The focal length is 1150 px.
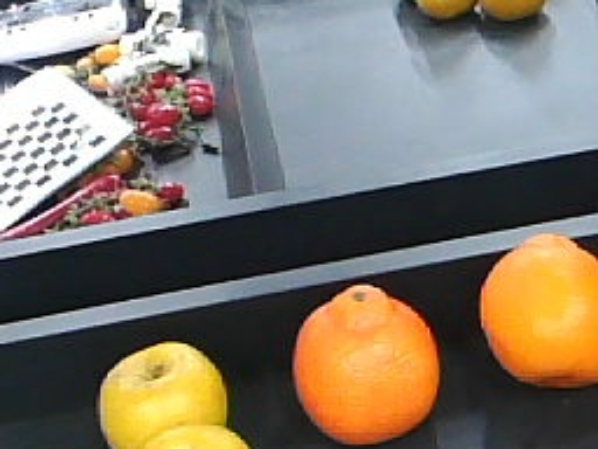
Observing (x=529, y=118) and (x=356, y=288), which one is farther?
(x=529, y=118)

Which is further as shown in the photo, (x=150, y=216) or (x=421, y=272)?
(x=150, y=216)

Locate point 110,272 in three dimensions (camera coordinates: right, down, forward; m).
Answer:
(-0.144, 0.036, 0.903)

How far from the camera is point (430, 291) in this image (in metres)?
0.800

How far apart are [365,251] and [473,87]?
0.293 meters

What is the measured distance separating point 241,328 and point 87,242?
0.156 m

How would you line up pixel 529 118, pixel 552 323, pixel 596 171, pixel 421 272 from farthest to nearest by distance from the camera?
pixel 529 118 → pixel 596 171 → pixel 421 272 → pixel 552 323

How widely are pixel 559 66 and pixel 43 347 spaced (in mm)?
592

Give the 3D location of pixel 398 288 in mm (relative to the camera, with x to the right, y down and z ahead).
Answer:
(68, 43, 797)

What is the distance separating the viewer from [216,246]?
0.897 meters

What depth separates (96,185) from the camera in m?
1.030

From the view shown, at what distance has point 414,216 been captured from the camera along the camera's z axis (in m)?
0.895

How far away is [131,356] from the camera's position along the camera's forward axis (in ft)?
2.511

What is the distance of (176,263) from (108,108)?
0.263m

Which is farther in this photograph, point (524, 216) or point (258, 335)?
point (524, 216)

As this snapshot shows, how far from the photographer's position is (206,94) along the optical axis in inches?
46.62

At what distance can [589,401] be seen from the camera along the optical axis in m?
0.754

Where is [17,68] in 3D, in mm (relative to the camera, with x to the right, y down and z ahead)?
(-326, -180, 1337)

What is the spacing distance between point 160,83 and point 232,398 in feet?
1.567

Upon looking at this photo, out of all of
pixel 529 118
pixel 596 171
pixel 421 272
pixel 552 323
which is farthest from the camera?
pixel 529 118

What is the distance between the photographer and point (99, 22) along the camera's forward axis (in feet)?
4.308

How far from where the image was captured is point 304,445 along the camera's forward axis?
2.516 feet

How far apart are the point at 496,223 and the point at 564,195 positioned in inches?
2.21
